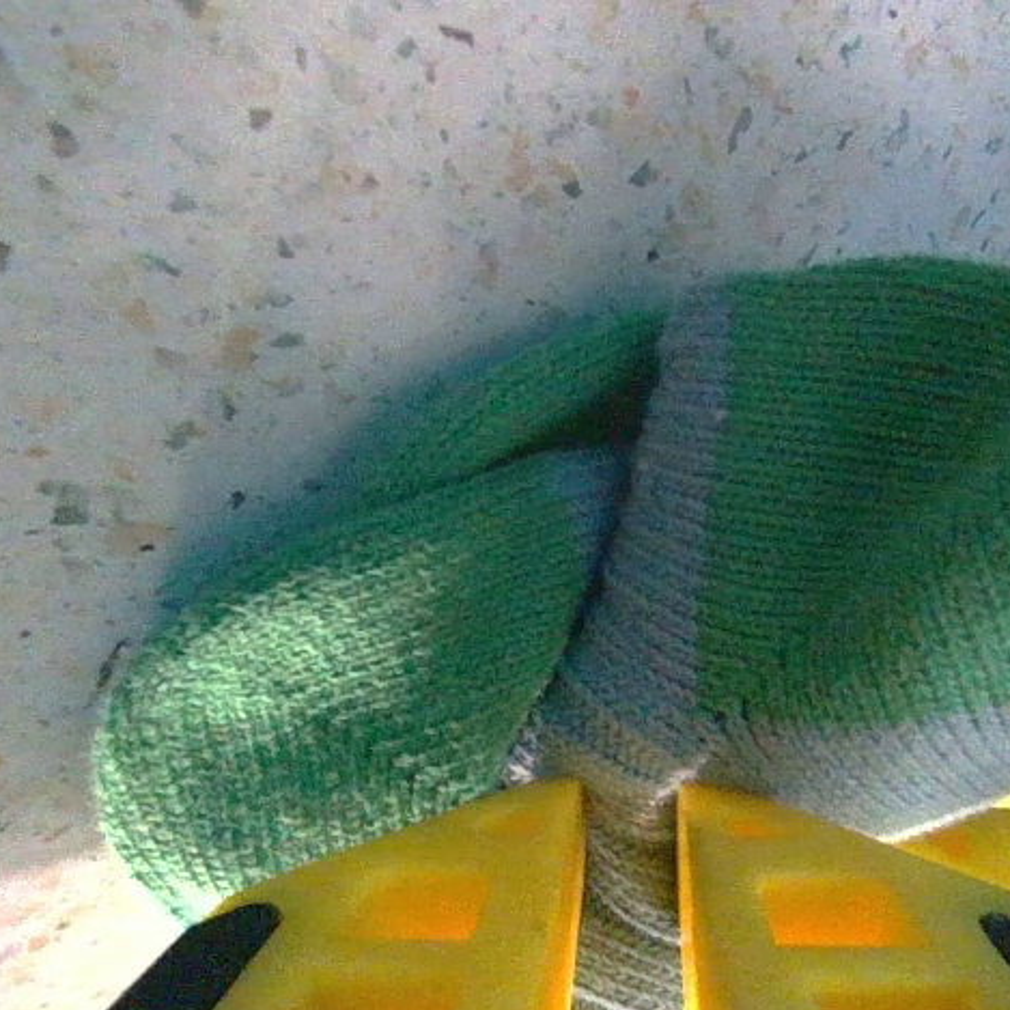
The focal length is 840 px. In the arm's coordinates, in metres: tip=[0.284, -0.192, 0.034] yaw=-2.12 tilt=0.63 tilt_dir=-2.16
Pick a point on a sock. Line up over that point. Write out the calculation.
Sock: at (894, 477)
Going straight down, the gripper lands at: (625, 823)
Offset right in the image ≈ 0.020 m
Offset up in the image ≈ 0.043 m
Image right, in the arm's axes = (cos(yaw), sin(yaw)) = (cos(-2.12), sin(-2.12)) = (-0.522, -0.853)
Image up, in the arm's axes = (-sin(yaw), cos(yaw)) = (0.853, -0.522)
Move = offset right * image right + offset up * image up = 0.020 * (-0.522, -0.853) + 0.043 * (0.853, -0.522) = (0.026, -0.040) m
Target = tip + move = (0.284, -0.192) + (0.026, -0.040) = (0.310, -0.232) m
Distance to move = sqrt(0.026^2 + (-0.040)^2) = 0.048 m
Lined up already (within 0.02 m)? 0.048 >= 0.02, so no
